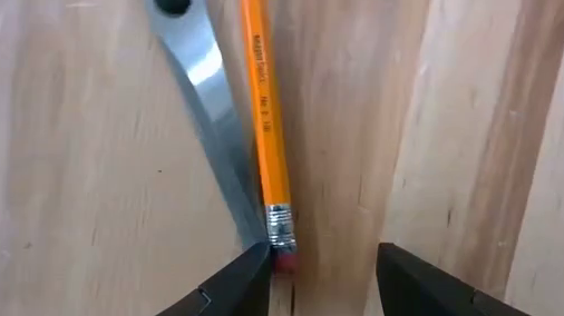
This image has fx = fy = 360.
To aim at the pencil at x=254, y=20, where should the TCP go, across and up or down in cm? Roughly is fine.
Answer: Left: 2 cm and up: 7 cm
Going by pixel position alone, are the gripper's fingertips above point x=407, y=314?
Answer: Yes
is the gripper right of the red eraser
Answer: Yes
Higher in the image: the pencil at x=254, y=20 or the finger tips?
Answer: The pencil at x=254, y=20
